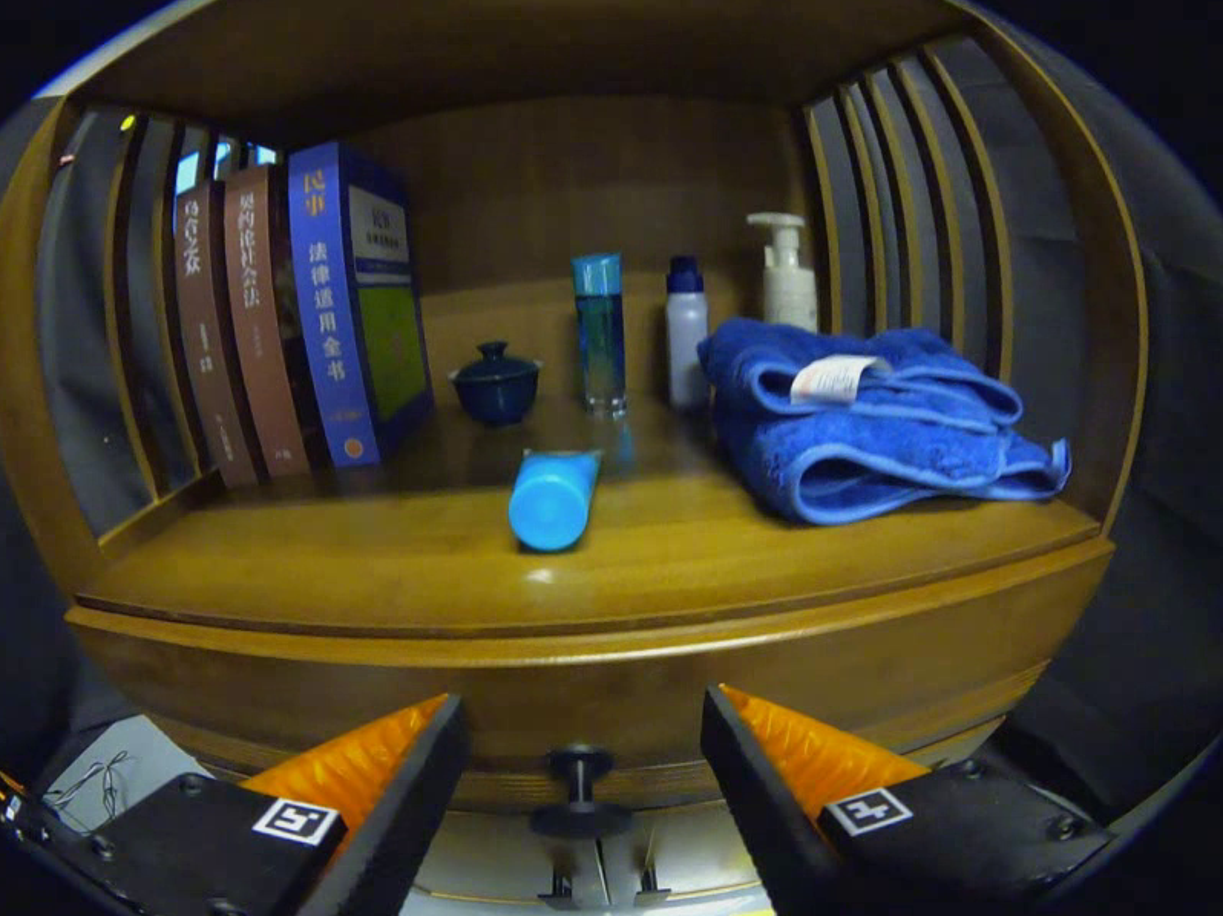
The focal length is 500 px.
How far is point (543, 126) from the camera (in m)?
0.348
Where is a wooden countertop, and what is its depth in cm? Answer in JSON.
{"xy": [385, 558], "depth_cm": 19.9}
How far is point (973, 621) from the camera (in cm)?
13.9
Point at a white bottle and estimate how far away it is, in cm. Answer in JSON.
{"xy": [685, 331], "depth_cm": 35.0}
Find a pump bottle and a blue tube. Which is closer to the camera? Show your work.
Pump bottle: pixel (785, 271), depth ≈ 33.2 cm
Blue tube: pixel (554, 497), depth ≈ 18.4 cm
Depths: 18.4 < 33.2
Answer: blue tube
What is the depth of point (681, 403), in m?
0.384
